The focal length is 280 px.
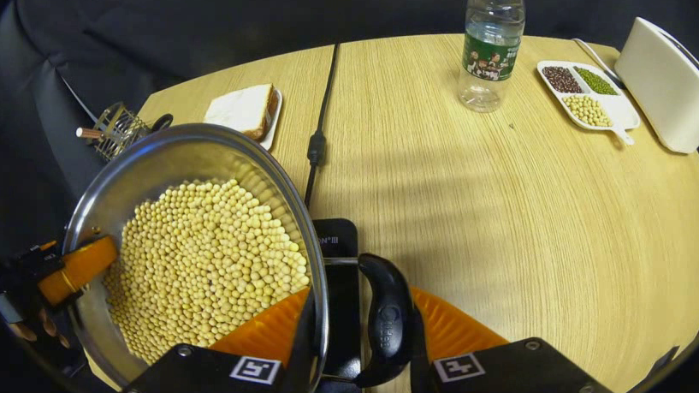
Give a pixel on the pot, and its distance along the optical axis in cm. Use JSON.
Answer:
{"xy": [147, 174], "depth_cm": 20.9}

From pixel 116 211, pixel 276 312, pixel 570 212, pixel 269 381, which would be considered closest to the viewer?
pixel 269 381

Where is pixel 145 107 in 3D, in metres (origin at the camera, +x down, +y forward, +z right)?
(-0.243, 0.519, -0.494)

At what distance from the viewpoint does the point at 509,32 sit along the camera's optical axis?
19.9 centimetres

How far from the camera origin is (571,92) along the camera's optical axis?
303 millimetres

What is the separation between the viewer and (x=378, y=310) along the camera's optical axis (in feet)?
0.408

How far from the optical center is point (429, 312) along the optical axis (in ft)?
0.393

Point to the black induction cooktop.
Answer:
(339, 242)

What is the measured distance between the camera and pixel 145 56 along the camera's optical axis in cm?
45.0

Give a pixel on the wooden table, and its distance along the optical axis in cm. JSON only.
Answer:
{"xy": [531, 217], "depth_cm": 26.2}

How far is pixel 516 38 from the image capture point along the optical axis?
0.205m

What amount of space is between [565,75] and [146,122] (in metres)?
0.814

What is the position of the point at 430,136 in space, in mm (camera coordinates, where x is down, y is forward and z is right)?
(-85, 336, 102)

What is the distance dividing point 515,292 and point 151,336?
1.126ft

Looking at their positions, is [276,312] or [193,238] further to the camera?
[193,238]

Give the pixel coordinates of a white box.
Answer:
(668, 83)

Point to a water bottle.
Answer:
(493,33)

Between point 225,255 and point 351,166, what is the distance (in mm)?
188

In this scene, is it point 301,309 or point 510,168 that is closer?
point 301,309

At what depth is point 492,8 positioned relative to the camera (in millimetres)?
184

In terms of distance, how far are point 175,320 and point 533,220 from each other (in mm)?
367

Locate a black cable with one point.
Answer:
[321,113]

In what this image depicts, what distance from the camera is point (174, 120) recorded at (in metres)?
0.451
